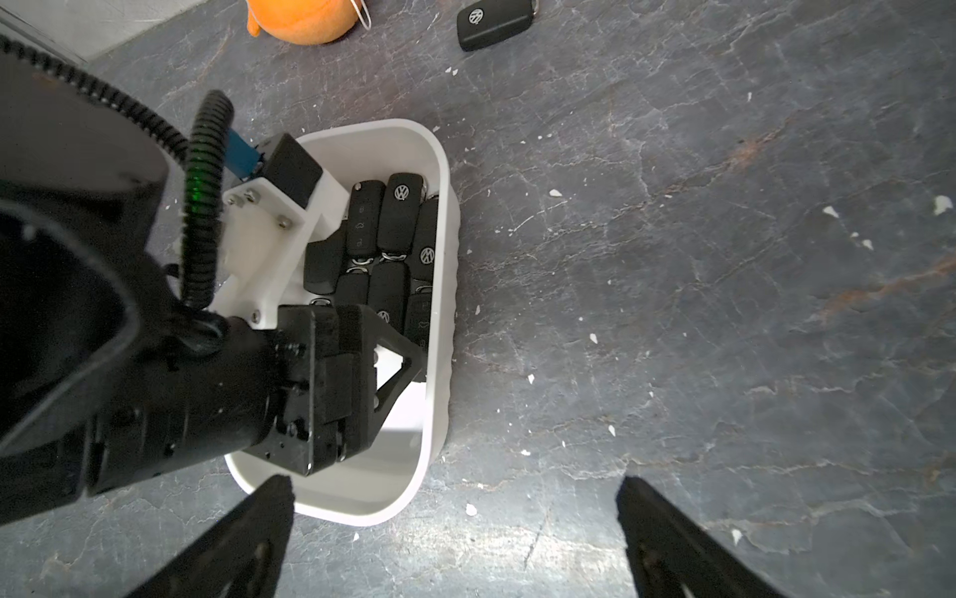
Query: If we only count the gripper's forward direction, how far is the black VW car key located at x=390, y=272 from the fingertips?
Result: I'd say 186 mm.
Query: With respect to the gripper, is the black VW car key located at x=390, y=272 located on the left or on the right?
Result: Going by the photo, left.
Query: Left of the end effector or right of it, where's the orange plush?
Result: For the orange plush, it's left.
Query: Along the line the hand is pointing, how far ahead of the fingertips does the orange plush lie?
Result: Estimated 309 mm.
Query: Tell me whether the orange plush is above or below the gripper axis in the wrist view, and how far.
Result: Looks like 162 mm up.
